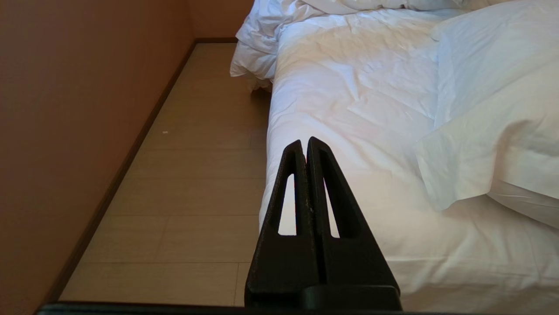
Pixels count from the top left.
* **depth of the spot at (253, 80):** 1.34 m
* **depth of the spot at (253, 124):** 1.56 m
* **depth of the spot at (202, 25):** 2.38 m
